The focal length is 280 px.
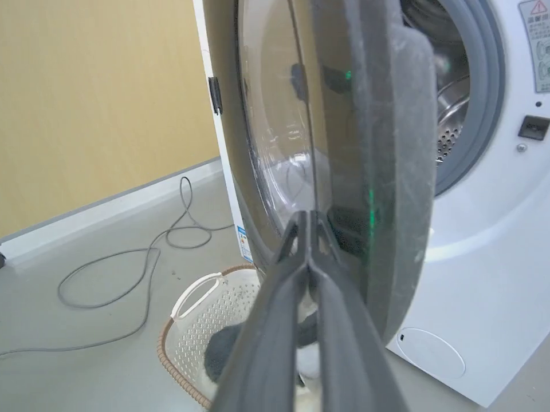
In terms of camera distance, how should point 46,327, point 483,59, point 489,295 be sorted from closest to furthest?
point 483,59
point 489,295
point 46,327

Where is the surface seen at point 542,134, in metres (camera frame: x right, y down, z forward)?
(0.256, -0.069, 0.239)

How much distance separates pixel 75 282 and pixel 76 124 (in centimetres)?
46.9

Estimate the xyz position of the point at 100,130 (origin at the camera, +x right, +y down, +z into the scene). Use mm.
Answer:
(-558, -242, 949)

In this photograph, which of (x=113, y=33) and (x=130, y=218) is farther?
(x=130, y=218)

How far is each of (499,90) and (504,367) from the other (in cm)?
37.9

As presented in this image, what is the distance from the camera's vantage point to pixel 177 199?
1.176 meters

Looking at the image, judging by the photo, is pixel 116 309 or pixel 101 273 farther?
pixel 101 273

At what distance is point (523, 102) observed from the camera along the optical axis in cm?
24.1

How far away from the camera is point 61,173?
92.7cm

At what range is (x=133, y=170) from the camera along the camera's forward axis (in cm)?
107.4

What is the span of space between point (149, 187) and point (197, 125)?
31.0cm

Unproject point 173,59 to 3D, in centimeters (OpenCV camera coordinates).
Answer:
(-35.1, -51.2, 100.6)

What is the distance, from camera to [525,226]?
27.0 centimetres

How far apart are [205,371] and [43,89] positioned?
33.71 inches

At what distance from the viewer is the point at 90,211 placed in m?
1.037

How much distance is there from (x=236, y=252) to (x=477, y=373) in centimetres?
64.4

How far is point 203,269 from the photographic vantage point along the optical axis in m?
0.818

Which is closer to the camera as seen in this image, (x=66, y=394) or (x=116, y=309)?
(x=66, y=394)

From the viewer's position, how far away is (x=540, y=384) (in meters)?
0.458

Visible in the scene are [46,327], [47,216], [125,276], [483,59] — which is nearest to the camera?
[483,59]

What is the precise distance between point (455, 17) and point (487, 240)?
0.802ft

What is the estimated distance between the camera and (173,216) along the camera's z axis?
1072 mm
